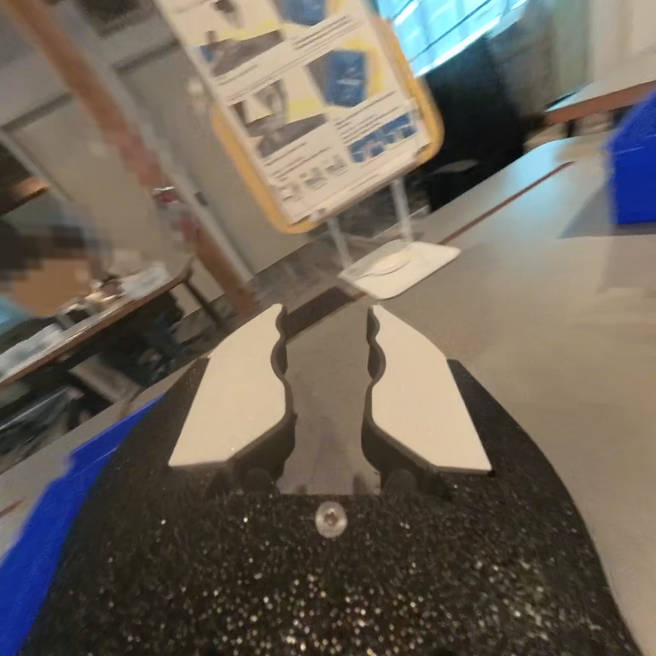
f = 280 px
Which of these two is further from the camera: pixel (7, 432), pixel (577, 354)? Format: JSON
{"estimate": "pixel (7, 432)"}
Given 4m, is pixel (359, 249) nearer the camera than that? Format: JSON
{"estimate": true}
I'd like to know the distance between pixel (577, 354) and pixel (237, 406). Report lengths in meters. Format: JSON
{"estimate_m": 0.31}
